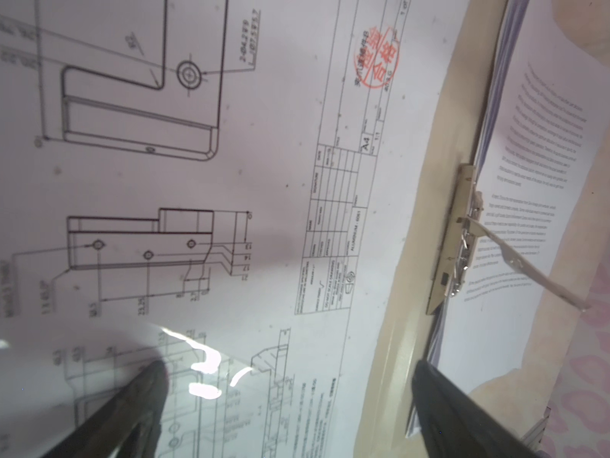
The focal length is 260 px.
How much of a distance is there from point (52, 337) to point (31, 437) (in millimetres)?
31

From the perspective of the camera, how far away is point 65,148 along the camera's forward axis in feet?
0.207

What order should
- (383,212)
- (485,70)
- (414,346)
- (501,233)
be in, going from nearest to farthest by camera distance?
(383,212), (485,70), (414,346), (501,233)

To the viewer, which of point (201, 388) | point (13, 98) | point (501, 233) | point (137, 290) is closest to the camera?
point (13, 98)

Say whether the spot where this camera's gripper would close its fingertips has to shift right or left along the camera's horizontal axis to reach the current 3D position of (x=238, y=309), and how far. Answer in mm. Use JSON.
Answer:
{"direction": "left", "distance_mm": 20}

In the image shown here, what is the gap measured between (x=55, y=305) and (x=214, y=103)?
2.87 inches

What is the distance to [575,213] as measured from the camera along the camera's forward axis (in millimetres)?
345

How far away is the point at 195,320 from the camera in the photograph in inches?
3.68

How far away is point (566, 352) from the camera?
1.801 feet

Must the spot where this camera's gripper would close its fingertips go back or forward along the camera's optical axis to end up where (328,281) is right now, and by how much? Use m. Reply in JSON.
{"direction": "forward", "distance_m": 0.033}

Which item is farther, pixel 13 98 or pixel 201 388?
pixel 201 388

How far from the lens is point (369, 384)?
6.67 inches

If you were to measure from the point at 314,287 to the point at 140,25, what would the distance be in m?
0.108

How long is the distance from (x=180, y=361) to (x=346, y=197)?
9.3cm

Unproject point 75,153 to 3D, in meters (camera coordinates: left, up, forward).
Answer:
(0.062, 0.019, 0.064)

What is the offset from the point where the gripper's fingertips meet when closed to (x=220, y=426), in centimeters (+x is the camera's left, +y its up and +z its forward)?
(3.0, -3.1, 1.7)

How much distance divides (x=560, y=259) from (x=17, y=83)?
0.505m

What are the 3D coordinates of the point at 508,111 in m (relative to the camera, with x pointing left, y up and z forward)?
(-0.139, 0.076, 0.186)

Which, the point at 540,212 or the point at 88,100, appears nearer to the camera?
the point at 88,100

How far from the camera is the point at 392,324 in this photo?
0.547ft

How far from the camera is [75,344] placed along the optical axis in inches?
2.91

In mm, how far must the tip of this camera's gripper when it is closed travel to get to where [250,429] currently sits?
51

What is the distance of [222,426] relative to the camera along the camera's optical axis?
0.366 ft

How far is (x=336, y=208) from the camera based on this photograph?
0.393 ft

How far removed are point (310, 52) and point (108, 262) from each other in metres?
0.096

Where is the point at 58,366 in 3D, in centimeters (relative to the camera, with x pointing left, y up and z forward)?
(7.4, -3.9, 7.2)
